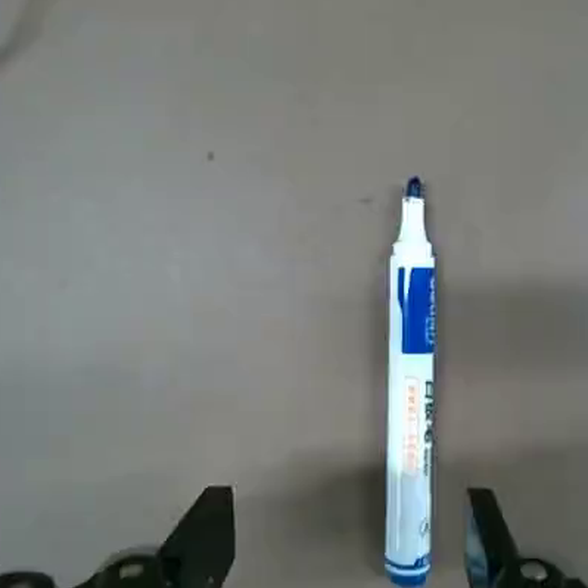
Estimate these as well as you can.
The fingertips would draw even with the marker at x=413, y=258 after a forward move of 0.038 m.
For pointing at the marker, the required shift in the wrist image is up.
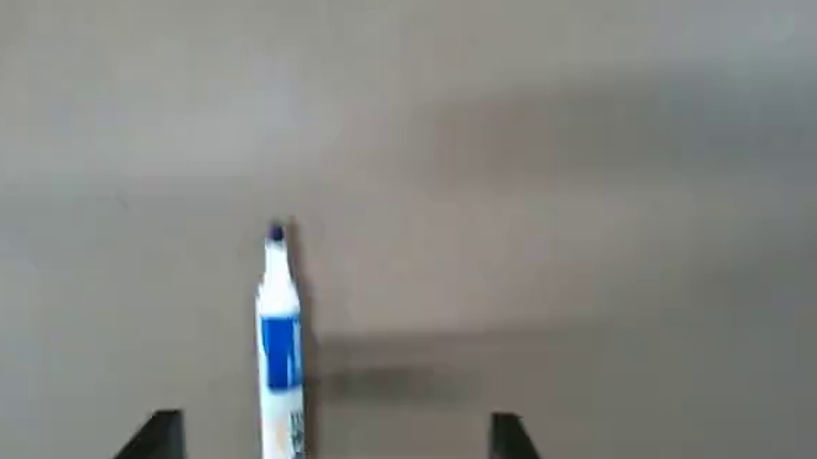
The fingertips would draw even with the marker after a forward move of 0.031 m.
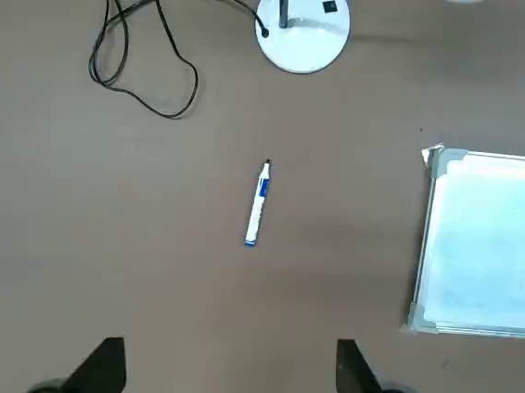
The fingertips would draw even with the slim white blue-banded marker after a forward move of 0.405 m.
